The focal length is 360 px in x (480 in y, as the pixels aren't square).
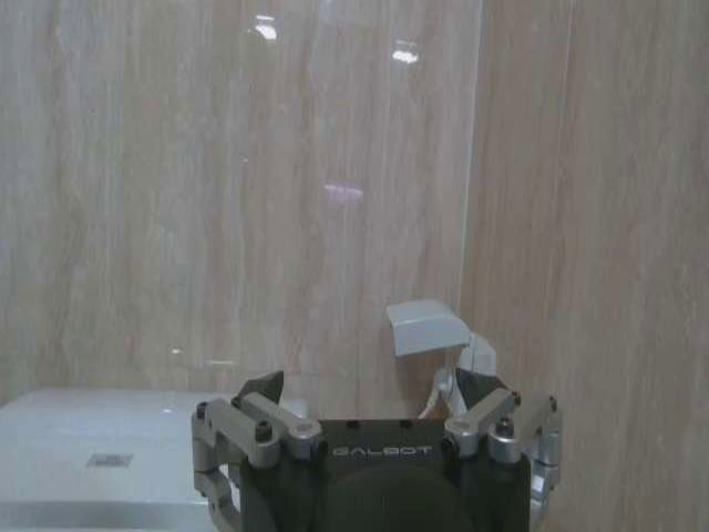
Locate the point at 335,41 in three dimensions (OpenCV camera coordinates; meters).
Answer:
(-0.040, -0.287, 0.593)

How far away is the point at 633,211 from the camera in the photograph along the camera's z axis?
0.960ft

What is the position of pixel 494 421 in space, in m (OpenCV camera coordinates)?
(0.052, 0.043, 0.136)

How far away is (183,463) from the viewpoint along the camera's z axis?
37.3 centimetres

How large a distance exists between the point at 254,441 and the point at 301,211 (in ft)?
1.649

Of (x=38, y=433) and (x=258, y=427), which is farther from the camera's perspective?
(x=38, y=433)

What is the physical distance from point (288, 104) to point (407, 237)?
0.853 ft

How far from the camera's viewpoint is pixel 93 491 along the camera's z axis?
33.3 cm

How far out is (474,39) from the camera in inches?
24.24

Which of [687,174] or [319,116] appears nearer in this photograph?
[687,174]

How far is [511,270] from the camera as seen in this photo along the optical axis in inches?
18.62

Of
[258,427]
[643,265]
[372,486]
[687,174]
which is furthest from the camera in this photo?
[643,265]

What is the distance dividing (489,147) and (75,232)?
67.3 cm

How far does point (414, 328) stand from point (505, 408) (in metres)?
0.346

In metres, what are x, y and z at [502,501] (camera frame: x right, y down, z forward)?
(0.044, 0.053, 0.109)

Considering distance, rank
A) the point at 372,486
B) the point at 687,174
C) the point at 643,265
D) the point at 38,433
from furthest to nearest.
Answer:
1. the point at 38,433
2. the point at 643,265
3. the point at 687,174
4. the point at 372,486

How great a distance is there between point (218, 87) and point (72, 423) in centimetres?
41.4

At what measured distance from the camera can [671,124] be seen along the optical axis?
0.868ft

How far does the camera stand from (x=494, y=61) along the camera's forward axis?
1.836 feet

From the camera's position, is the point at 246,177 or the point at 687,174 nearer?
the point at 687,174

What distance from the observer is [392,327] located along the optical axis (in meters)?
0.496

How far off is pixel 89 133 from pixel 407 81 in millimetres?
524

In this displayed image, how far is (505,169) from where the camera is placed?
19.80 inches
